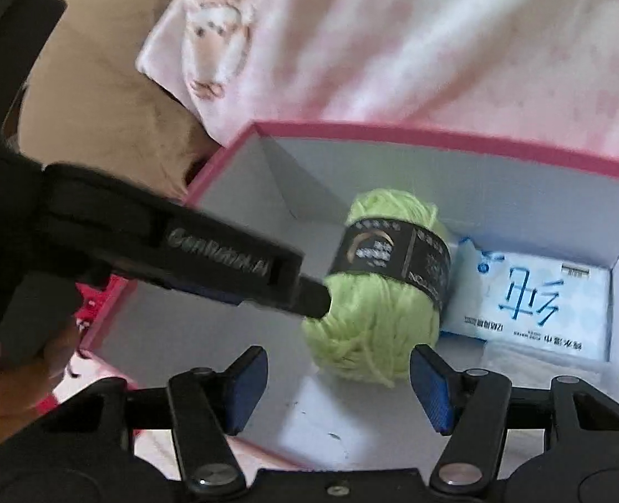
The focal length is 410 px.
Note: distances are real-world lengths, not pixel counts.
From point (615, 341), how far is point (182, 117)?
0.42 metres

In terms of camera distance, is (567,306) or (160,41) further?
(160,41)

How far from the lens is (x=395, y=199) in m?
0.25

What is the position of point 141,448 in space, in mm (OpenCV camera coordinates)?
(-125, 142, 262)

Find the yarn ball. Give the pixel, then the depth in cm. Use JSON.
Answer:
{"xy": [381, 316], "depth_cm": 21.4}

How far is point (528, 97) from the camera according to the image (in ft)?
0.75

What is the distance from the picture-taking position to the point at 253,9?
289 millimetres

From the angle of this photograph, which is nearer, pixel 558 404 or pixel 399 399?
pixel 558 404

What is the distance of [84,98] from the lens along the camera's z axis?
48.3 cm

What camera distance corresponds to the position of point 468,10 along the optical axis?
218 mm

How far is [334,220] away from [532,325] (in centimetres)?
17.9

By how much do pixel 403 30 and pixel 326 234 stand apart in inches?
6.85

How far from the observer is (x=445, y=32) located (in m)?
0.23

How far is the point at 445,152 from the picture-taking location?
242mm

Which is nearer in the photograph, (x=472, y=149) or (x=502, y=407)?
(x=502, y=407)

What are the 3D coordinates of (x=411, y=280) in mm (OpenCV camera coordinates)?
(56, 16, 222)

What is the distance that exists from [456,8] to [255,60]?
0.16 m

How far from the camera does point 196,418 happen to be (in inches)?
2.91

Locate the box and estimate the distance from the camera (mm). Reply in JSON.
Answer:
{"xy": [453, 138], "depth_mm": 232}
